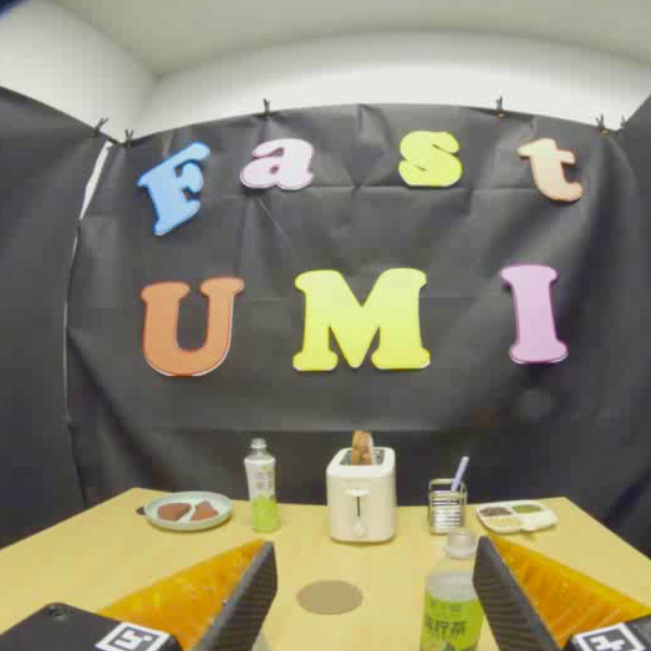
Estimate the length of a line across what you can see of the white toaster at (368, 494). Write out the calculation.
Real span: about 12.7 cm
Edges: (326, 494), (395, 494)
Span in pixels = 395 - 326 = 69 px
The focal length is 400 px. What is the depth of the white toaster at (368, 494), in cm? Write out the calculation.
Depth = focal length * real span / span in pixels = 400 * 12.7 / 69 = 73.6 cm
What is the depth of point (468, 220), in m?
1.046
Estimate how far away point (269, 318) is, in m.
1.024
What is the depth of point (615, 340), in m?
0.971
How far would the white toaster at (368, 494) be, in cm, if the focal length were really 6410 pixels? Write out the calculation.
Depth = focal length * real span / span in pixels = 6410 * 12.7 / 69 = 1179.8 cm
